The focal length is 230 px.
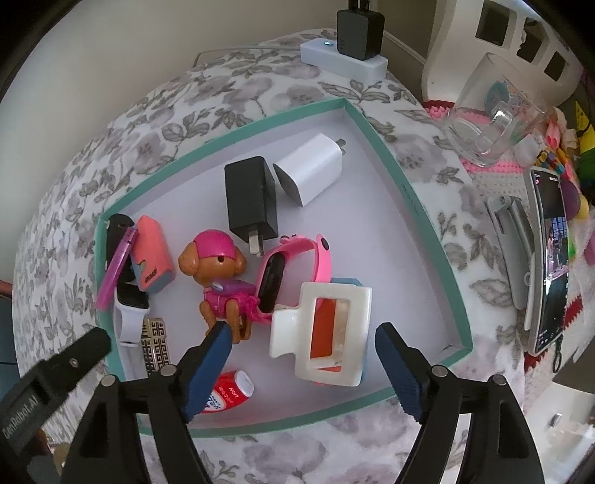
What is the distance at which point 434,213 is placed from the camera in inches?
6.49

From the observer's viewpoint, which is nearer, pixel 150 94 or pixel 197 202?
pixel 197 202

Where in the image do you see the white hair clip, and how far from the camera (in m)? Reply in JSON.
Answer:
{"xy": [324, 331], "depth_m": 0.120}

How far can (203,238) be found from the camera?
14.2 cm

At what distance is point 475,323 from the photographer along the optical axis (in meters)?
0.142

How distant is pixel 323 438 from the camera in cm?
13.8

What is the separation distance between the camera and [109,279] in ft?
0.483

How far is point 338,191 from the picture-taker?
0.178 meters

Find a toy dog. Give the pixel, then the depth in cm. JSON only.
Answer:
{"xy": [215, 283], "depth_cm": 13.3}

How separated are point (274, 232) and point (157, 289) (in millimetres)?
119

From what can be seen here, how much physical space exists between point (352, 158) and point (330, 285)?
12.5cm

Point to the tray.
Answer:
(424,209)

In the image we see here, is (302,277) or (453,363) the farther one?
(302,277)

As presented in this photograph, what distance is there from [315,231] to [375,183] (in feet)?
0.218

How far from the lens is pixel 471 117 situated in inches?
6.99

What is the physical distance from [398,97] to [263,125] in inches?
6.52

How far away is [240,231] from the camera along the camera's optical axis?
147mm

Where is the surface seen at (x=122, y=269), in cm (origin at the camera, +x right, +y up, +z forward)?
(-16.9, -0.7, 16.9)

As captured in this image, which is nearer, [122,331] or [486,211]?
[122,331]

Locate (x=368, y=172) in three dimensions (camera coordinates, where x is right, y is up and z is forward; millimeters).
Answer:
(57, 76, 178)
